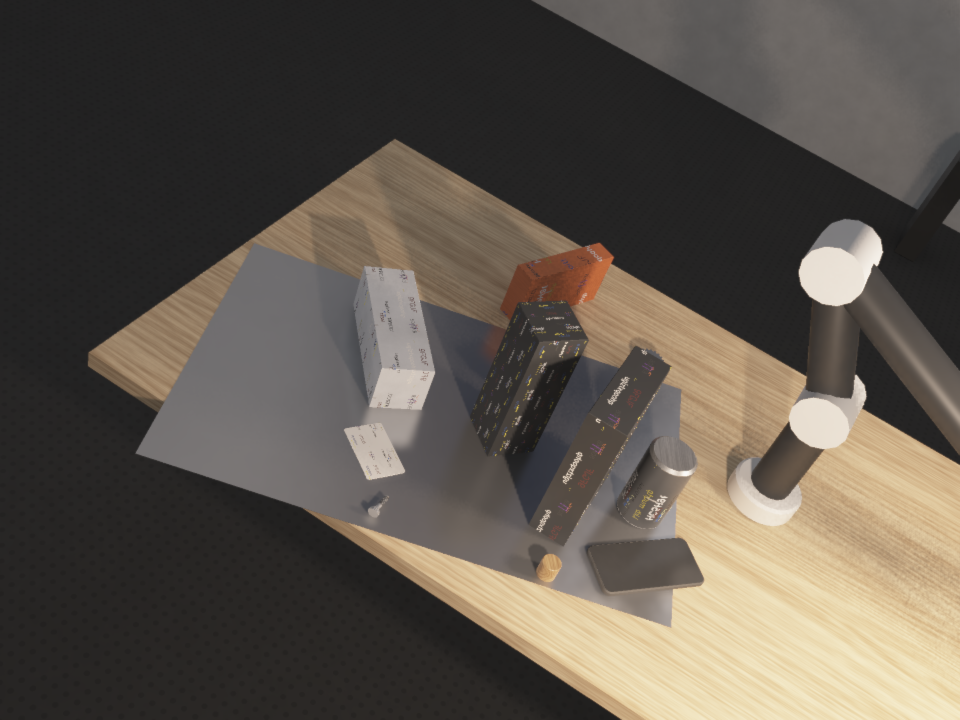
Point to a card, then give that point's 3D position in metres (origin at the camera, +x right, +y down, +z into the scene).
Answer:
[374,451], at (-0.137, 0.118, 1.396)

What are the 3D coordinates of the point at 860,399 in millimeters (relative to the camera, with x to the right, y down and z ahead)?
(494, 51, 1401)

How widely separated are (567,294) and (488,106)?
1891mm

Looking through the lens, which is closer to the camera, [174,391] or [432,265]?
[174,391]

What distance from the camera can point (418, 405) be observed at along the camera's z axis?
1465 mm

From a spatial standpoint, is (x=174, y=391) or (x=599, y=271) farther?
(x=599, y=271)

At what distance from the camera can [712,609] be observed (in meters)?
1.38

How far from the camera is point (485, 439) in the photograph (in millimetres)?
1449

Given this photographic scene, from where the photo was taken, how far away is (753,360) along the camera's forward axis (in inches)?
69.59

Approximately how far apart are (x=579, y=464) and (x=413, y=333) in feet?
1.04

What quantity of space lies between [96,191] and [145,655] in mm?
1260

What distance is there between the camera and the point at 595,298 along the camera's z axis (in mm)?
1762

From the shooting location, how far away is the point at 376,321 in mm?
1458

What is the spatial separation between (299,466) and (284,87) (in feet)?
6.86

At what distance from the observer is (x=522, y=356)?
1.34 metres

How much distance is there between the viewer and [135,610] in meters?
1.89

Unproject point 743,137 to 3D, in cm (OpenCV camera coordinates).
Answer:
(92.8, -78.4, 379.8)

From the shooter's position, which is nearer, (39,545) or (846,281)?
(846,281)
